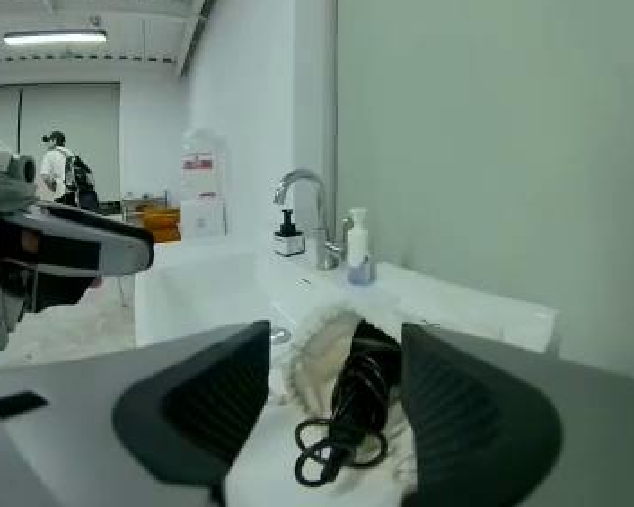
camera depth of the bag at column 322, row 353: 33.7 cm
real distance the bag at column 322, row 353 to pixel column 106, row 187: 520.7 cm
real distance pixel column 273, row 9 to pixel column 220, row 42: 122.4 cm
pixel column 374, row 218 camera depth: 85.6 cm
real distance pixel column 374, row 218 to pixel column 281, row 250: 31.4 cm
pixel column 220, row 42/pixel column 106, row 187 farther from lens: Pixel column 106, row 187
greater camera distance (pixel column 417, row 135, pixel column 281, row 250): Pixel column 281, row 250
pixel column 417, row 135 ↔ pixel column 169, row 112 distance: 488.7 cm
